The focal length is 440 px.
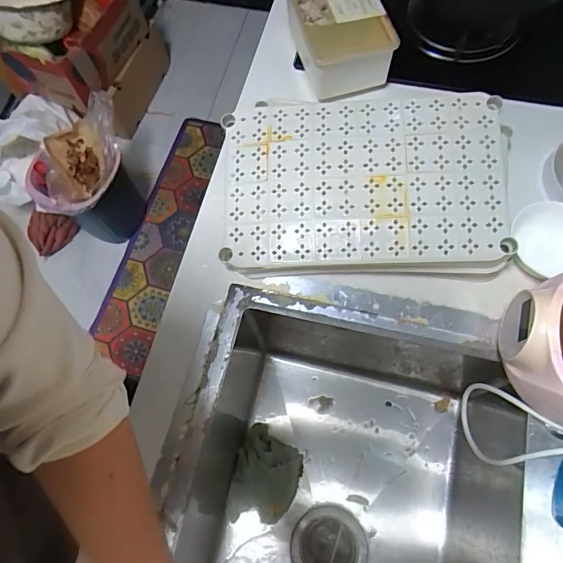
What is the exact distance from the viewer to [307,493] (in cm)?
68.2

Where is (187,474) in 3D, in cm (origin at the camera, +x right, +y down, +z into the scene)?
(-10.6, 21.7, 49.6)

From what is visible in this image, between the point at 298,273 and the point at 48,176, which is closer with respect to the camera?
the point at 298,273

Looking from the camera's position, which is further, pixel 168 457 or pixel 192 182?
pixel 192 182

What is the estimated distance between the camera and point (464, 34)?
1.972ft

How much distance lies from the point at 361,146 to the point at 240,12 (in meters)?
1.497

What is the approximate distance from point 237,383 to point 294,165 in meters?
0.385

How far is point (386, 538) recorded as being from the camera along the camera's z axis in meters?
0.641

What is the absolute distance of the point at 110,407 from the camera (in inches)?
12.44

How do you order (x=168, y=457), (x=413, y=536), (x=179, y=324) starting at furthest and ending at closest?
1. (x=413, y=536)
2. (x=179, y=324)
3. (x=168, y=457)

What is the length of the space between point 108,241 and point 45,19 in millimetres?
626

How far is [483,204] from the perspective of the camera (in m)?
0.499

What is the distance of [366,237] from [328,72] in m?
0.252

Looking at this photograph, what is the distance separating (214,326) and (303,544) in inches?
14.42

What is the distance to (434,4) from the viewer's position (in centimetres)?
63.0

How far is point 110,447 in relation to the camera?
1.008 feet

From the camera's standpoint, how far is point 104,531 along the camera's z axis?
0.301 meters

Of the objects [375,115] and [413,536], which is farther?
[413,536]

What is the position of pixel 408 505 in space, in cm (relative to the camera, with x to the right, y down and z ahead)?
(18.9, 33.5, 65.4)

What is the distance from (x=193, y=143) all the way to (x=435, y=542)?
1368 millimetres

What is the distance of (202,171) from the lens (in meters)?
1.510

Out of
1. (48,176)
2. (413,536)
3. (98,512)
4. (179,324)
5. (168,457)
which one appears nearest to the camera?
(98,512)

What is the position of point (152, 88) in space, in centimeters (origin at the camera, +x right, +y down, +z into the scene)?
(-46.3, -69.4, 159.2)
